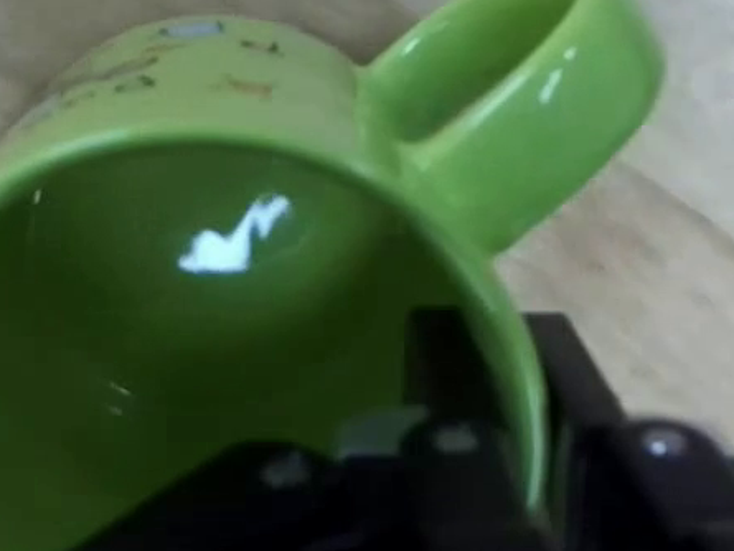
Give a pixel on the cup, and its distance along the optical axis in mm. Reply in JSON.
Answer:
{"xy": [141, 310], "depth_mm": 235}

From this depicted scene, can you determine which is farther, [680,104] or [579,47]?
[680,104]

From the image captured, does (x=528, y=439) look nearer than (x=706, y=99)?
Yes

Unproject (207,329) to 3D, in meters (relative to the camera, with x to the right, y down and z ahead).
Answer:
(-0.032, 0.011, 0.238)

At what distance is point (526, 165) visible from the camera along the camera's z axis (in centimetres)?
16.7

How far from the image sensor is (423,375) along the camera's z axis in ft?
0.499

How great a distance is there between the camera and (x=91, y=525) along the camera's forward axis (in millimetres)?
211

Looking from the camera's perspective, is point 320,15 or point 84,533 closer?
point 84,533

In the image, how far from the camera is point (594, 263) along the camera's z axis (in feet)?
0.833

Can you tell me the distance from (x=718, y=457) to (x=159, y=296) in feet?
0.433

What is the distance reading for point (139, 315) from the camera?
9.27 inches

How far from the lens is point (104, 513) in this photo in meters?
0.216

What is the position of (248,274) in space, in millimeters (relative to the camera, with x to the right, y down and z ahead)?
(-24, 0, 238)

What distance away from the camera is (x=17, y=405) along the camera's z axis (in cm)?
20.7

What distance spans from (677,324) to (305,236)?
0.083 m

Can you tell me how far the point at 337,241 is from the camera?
0.235 m

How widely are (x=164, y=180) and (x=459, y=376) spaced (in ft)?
0.332
